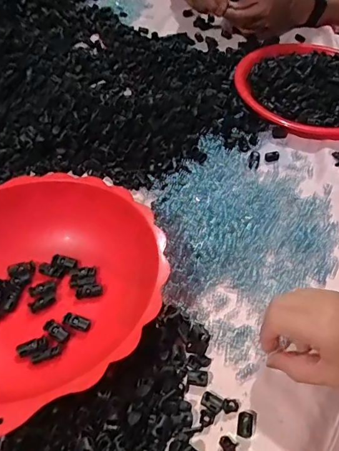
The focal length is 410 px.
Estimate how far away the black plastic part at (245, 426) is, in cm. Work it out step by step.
Edges: (247, 411), (245, 438)
True size ~ 2.5 cm
Apparent size = sqrt((247 - 245)**2 + (438 - 411)**2) = 27 px
Distance from the camera = focal length * true size / apparent size = 410 * 2.5 / 27 = 38.0 cm
